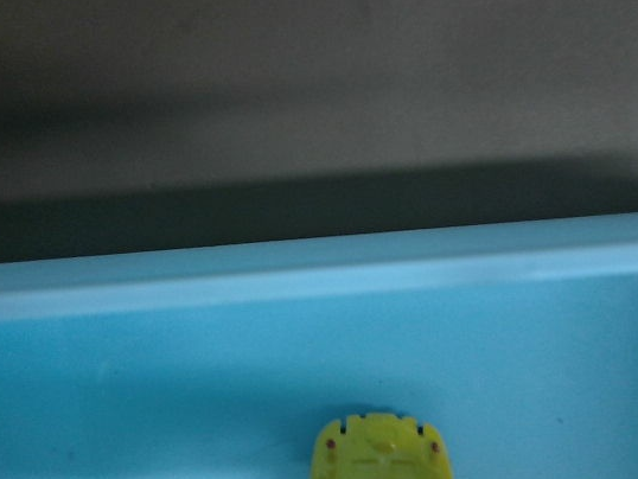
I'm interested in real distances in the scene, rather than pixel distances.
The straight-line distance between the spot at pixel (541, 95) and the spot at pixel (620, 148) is 1.2 inches.
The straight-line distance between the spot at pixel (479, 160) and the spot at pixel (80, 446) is 6.5 inches.
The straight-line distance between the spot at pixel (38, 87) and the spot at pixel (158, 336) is 3.5 inches.
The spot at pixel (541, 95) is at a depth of 6.8 inches.
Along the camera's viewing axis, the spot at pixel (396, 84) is 6.9 inches out.
